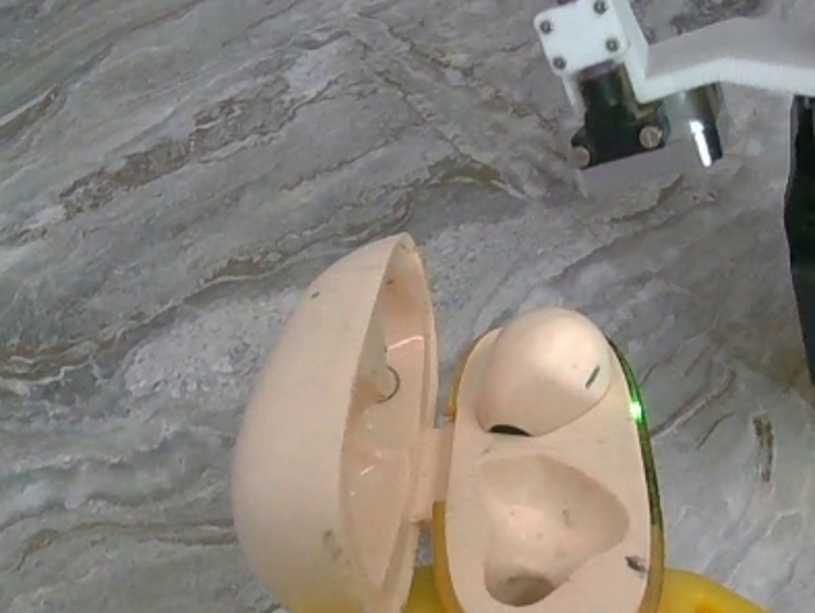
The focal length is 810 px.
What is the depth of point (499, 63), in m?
0.403
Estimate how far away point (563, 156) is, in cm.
35.3
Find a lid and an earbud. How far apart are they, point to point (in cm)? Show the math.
Lid: at (329, 487), depth ≈ 6.5 cm
Earbud: at (551, 359), depth ≈ 8.4 cm
Offset across the image ≈ 2.1 cm
Depth offset = 8.4 - 6.5 = 1.9 cm
Distance = √(offset across the image² + depth offset²) = √(2.1² + 1.9²) = 2.8 cm
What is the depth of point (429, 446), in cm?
8.5
